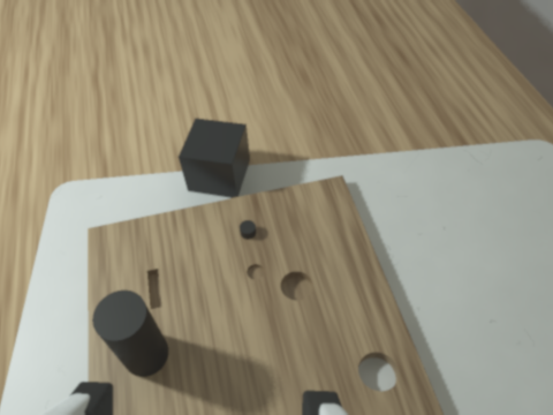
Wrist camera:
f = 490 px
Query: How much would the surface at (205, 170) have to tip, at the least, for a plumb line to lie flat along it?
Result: ~0°
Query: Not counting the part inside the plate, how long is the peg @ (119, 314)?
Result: ~5.4 cm
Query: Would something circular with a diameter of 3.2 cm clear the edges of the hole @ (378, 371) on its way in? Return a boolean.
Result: False
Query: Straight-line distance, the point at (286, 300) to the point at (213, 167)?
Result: ~10.1 cm
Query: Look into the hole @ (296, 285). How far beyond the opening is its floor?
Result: ~0.8 cm
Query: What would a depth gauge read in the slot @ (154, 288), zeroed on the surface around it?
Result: ~0.6 cm
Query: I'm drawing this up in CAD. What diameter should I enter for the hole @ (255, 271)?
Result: ~1.1 cm
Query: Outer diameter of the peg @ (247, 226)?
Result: ~1.1 cm
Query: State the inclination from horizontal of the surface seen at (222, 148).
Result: ~0°
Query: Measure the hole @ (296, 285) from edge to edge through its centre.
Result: ~2.0 cm
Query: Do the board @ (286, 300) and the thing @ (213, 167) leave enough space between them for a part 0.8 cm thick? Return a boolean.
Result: False
